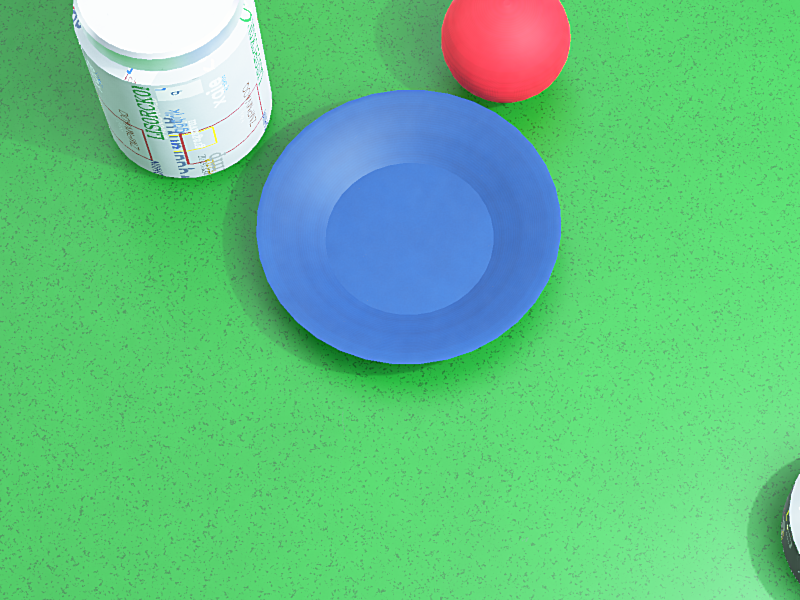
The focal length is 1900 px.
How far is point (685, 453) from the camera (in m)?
0.922
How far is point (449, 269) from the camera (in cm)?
96.1
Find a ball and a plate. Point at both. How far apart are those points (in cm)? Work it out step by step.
Ball: pixel (505, 46), depth ≈ 94.8 cm
Plate: pixel (408, 226), depth ≈ 97.1 cm
Offset across the image ≈ 10.1 cm
Depth offset = 97.1 - 94.8 = 2.3 cm
Distance = sqrt(offset across the image^2 + depth offset^2) = sqrt(10.1^2 + 2.3^2) = 10.4 cm
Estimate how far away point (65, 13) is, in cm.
103.4
